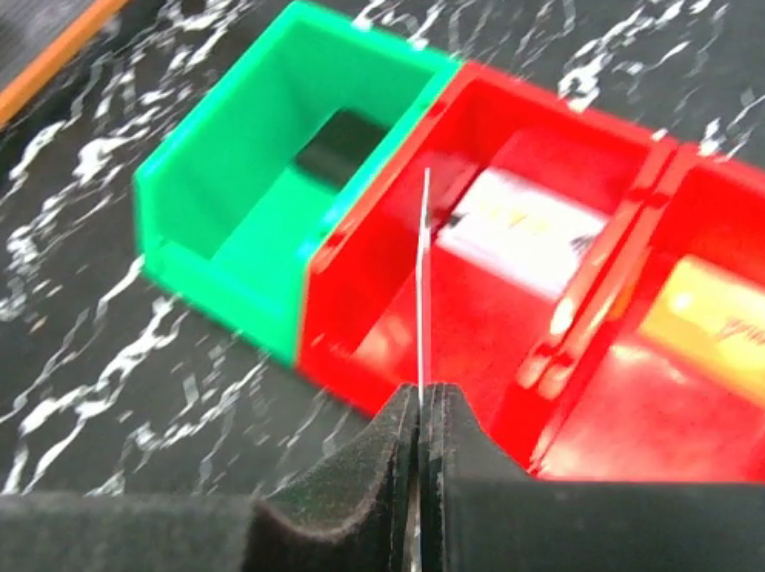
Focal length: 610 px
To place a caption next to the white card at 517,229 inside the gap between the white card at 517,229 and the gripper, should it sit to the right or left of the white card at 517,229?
left
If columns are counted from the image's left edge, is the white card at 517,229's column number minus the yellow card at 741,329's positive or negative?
negative
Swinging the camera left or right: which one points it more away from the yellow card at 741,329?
left
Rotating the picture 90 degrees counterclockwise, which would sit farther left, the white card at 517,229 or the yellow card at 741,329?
the white card
